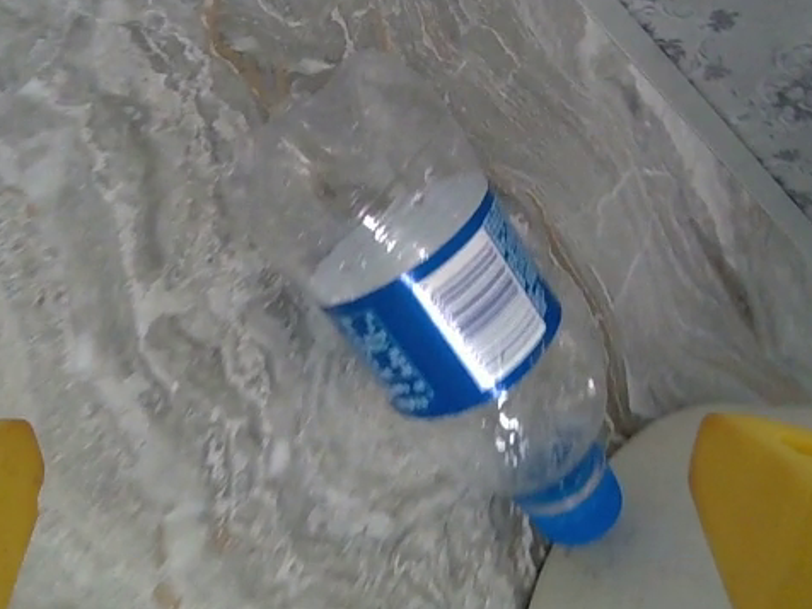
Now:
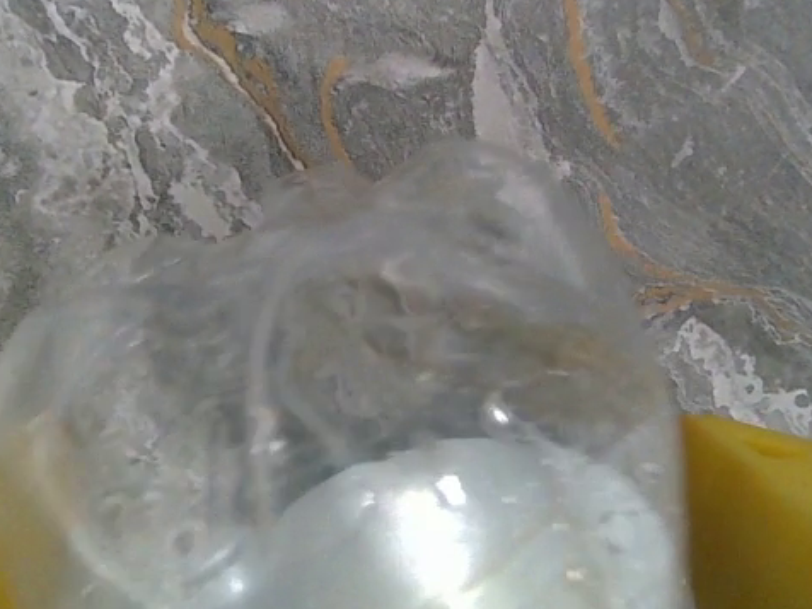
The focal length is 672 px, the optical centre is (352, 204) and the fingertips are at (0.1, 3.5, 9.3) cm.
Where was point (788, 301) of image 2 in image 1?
[506, 171]
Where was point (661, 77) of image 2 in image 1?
[428, 66]
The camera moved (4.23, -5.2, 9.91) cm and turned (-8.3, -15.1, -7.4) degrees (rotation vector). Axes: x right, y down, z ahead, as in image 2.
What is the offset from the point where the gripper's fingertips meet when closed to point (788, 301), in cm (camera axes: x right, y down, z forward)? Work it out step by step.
Same point in image 1: (506, 171)
Lens distortion: small
Without the rotation = (506, 171) rotated by (8.3, 15.1, 7.4) degrees = (724, 98)
Shift in y = 98 - 301 = -203 px
Pixels from centre = 98 - 204 = -106 px
Depth = (focal length * move down - pixels from centre * move ahead) / shift = (672 * (-5.2) - (-106) * 9.91) / (-203) = (-3494.4 - (-1050.46)) / (-203) = -2443.94 / (-203) = 12.0 cm
Right of the camera = (x - centre x) * depth / focal length = (788 - 352) * 12.0 / 672 = 7.8 cm
Down from the camera = (y - centre y) * depth / focal length = (301 - 204) * 12.0 / 672 = 1.7 cm
From the fingertips = (right, down, depth) - fingertips = (7.8, 1.7, 12.0) - (0.1, 3.5, 9.3) = (7.7, -1.8, 2.7) cm
Between the fingers? no
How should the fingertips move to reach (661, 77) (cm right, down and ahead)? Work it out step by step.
Same point in image 1: (428, 66)
Lens distortion: small
Without the rotation = (428, 66) rotated by (8.3, 15.1, 7.4) degrees = (652, -29)
Shift in y = -29 - 77 = -106 px
Pixels from centre = -29 - 204 = -233 px
Depth = (focal length * move down - pixels from centre * move ahead) / shift = (672 * (-5.2) - (-233) * 9.91) / (-106) = (-3494.4 - (-2309.03)) / (-106) = -1185.37 / (-106) = 11.2 cm
Right of the camera = (x - centre x) * depth / focal length = (661 - 352) * 11.2 / 672 = 5.1 cm
Down from the camera = (y - centre y) * depth / focal length = (77 - 204) * 11.2 / 672 = -2.1 cm
From the fingertips = (right, down, depth) - fingertips = (5.1, -2.1, 11.2) - (0.1, 3.5, 9.3) = (5.0, -5.6, 1.9) cm
Between the fingers? no
